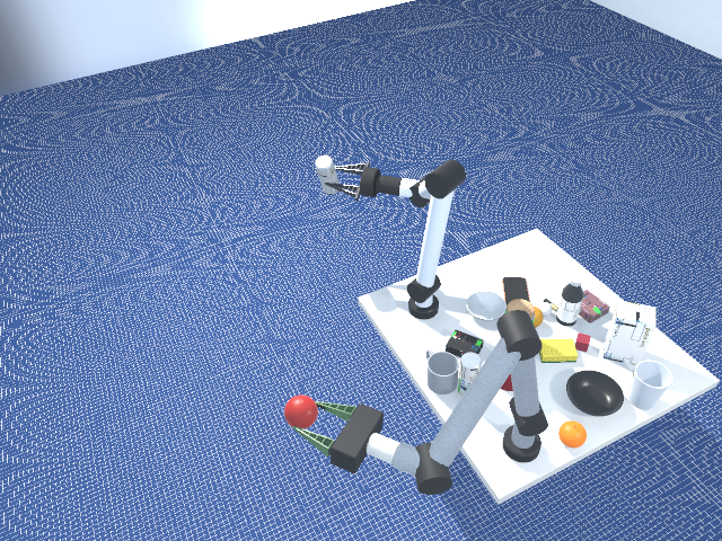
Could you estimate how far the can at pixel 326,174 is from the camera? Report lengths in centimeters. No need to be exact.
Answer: 168cm.
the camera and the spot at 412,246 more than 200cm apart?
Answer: Yes.
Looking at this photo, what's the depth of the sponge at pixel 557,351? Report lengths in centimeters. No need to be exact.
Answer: 158cm.
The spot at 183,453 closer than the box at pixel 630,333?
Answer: No.
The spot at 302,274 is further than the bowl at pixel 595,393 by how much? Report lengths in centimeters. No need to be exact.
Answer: 132cm.
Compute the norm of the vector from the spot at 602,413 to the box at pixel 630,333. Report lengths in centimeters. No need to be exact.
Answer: 22cm.
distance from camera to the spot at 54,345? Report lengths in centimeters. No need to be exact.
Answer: 258cm.
